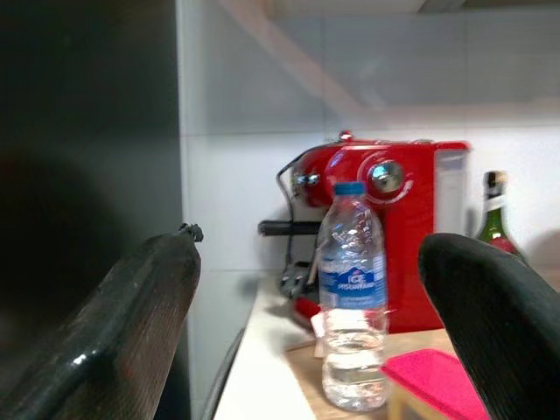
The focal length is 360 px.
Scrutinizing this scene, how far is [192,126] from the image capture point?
0.714 m

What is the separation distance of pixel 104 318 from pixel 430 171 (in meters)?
0.487

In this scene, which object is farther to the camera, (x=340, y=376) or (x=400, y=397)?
(x=340, y=376)

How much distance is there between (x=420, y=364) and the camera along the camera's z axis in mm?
276

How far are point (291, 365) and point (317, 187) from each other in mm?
238

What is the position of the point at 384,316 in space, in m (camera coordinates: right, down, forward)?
(0.094, 0.099, 0.333)

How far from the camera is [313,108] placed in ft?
2.341

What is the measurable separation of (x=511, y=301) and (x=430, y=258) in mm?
32

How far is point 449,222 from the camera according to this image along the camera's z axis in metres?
0.502

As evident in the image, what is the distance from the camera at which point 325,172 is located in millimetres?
496

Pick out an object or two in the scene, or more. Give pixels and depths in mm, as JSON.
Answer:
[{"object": "bottle", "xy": [352, 297], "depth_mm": 316}]

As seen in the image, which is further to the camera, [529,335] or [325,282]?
[325,282]

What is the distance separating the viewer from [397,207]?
19.23 inches

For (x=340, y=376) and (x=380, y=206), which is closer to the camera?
(x=340, y=376)

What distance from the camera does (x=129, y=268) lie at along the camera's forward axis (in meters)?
0.070

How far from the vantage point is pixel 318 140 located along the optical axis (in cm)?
71.9

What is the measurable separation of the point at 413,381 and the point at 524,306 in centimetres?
22.8

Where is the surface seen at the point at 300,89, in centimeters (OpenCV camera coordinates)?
(3.3, -24.3, 71.0)
